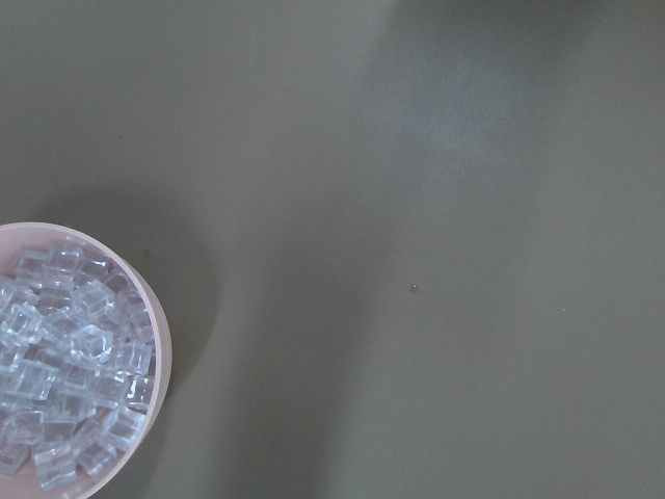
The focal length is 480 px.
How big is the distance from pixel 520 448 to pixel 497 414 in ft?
0.104

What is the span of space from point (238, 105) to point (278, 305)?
0.187 metres

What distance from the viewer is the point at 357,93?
437 millimetres

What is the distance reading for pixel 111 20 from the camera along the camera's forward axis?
1.512 feet

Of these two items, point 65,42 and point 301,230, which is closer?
point 301,230

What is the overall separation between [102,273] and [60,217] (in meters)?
0.103

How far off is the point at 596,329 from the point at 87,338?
15.93 inches

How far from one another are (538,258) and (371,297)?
0.479 ft

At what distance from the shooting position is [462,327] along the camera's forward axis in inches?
15.94

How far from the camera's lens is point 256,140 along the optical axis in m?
0.437

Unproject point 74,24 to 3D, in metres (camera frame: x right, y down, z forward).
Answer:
(-0.251, -0.216, 0.462)

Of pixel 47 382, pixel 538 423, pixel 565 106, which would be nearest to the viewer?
pixel 47 382

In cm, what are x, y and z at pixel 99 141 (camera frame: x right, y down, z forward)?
(-21.8, -9.8, 44.5)

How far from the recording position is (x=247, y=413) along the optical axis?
0.407 m

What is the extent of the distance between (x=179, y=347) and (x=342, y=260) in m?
0.161

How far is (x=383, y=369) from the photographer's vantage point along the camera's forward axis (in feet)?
1.328

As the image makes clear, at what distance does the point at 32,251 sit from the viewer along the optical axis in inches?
14.74

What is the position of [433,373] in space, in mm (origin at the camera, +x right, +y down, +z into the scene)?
(84, 105, 402)

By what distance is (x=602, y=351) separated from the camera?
39.6 cm

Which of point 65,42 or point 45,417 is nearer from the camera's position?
point 45,417

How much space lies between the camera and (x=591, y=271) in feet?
1.326

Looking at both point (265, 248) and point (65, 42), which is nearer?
point (265, 248)

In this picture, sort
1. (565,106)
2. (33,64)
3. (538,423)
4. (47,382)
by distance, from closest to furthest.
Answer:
(47,382)
(538,423)
(565,106)
(33,64)
